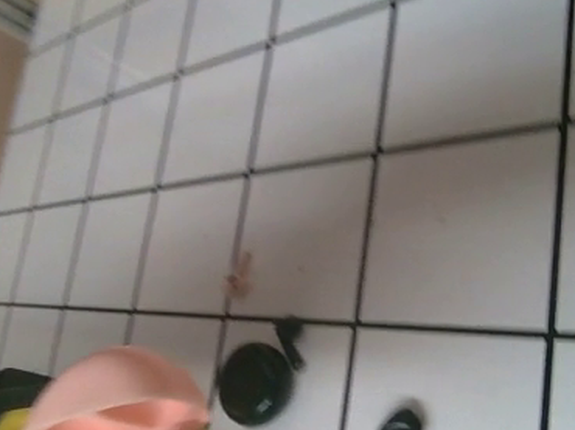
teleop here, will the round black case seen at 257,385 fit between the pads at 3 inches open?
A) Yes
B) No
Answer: A)
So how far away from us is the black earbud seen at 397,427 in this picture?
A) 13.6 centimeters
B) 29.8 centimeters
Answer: B)
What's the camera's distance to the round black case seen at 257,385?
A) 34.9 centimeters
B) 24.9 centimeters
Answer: A)
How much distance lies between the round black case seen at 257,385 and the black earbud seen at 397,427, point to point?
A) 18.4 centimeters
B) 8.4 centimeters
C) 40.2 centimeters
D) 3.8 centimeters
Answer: B)
